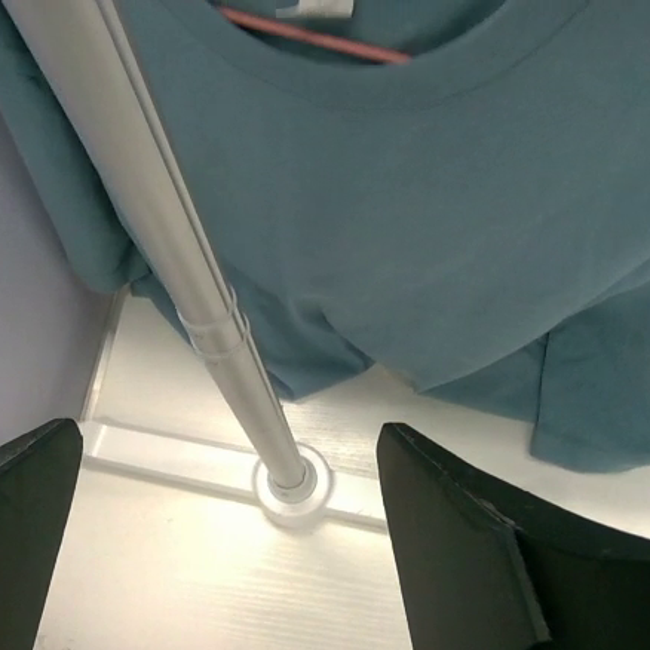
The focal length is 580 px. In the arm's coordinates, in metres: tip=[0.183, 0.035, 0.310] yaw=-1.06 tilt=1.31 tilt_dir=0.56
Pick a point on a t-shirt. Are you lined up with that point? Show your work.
T-shirt: at (462, 223)
Spot straight below the gripper: (320, 556)
Offset right in the picture ≈ 0.093 m
Offset up in the picture ≈ 0.139 m
Picture right, in the arm's axes = (cos(yaw), sin(yaw)) = (cos(-1.06), sin(-1.06)) = (0.489, -0.872)
Picture up, in the arm's axes = (-sin(yaw), cos(yaw)) = (0.872, 0.489)
Move = offset right * picture right + offset up * picture up = 0.093 * (0.489, -0.872) + 0.139 * (0.872, 0.489) = (0.167, -0.013) m
New position = tip + move = (0.183, 0.035) + (0.167, -0.013) = (0.350, 0.022) m
Distance to move = sqrt(0.167^2 + (-0.013)^2) = 0.168 m
Lined up (within 0.02 m)? 0.168 >= 0.02, so no
